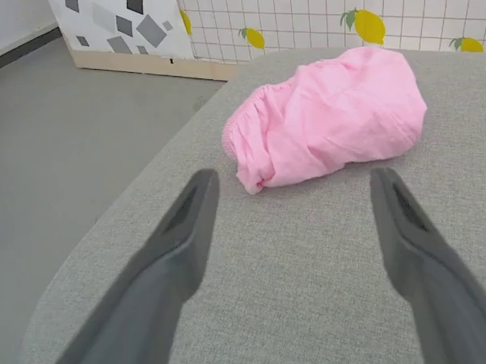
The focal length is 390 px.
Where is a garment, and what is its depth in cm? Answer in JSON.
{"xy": [328, 115], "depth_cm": 29.5}
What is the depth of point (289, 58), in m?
0.554
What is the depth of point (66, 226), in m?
0.862
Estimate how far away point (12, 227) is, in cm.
88.0
